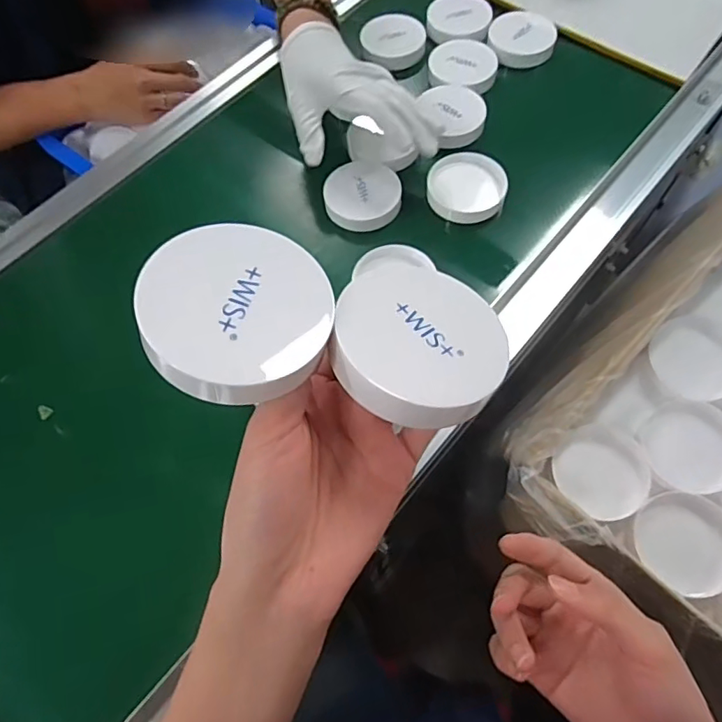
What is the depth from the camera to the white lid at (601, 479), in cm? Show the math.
Edges: (567, 440), (642, 505)
Real size across the view ≈ 8.3 cm
Size in pixels = √((642 - 567)² + (505 - 440)²) = 99 px
Focal length ≈ 540 px
Distance from the camera = focal length · real size / size in pixels = 540 · 8.3 / 99 = 45.3 cm
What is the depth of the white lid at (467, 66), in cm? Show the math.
Edges: (427, 66), (498, 66)
Real size across the view ≈ 8.1 cm
Size in pixels = 498 - 427 = 71 px
Distance from the camera = focal length · real size / size in pixels = 540 · 8.1 / 71 = 61.6 cm
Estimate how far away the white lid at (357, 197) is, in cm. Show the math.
Edges: (323, 196), (402, 196)
Real size across the view ≈ 8.1 cm
Size in pixels = 402 - 323 = 79 px
Distance from the camera = focal length · real size / size in pixels = 540 · 8.1 / 79 = 55.4 cm
